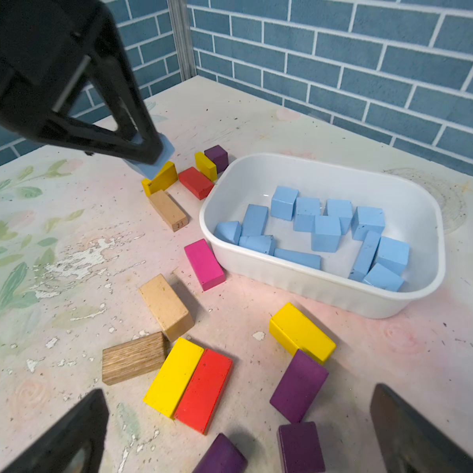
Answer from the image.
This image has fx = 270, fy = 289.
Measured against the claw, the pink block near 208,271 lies left.
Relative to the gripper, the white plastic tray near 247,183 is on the right.
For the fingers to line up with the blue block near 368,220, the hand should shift 7 inches to the right.
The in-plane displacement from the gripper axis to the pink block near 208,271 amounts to 1 inch to the left and 3 inches down.
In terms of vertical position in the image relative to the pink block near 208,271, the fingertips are further down.
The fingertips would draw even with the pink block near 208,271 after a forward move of 8 inches.
